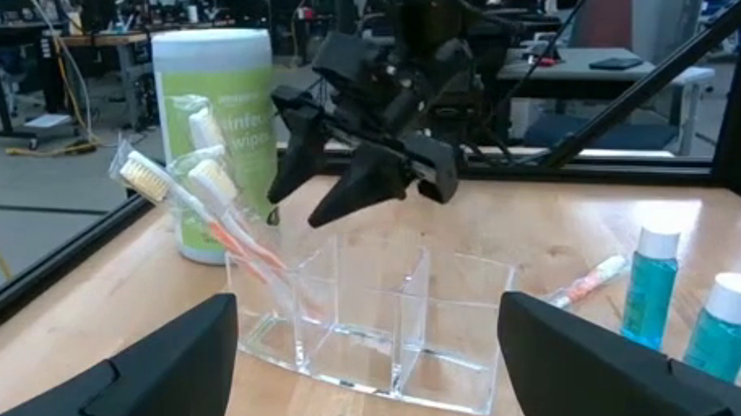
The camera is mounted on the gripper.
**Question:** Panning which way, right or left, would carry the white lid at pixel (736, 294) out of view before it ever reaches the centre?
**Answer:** left

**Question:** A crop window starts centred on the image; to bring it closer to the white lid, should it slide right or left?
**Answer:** right

